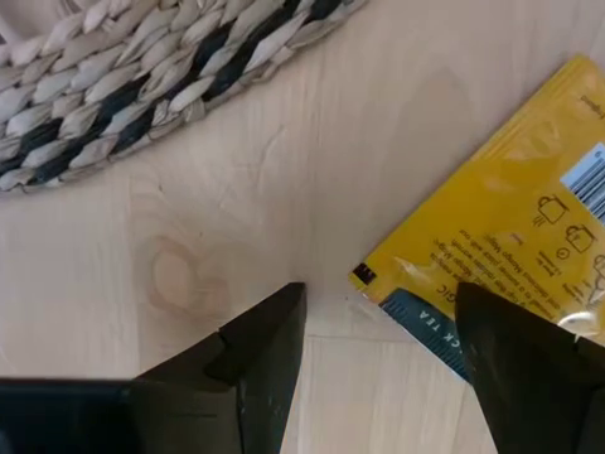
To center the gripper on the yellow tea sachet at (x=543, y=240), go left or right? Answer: Right.
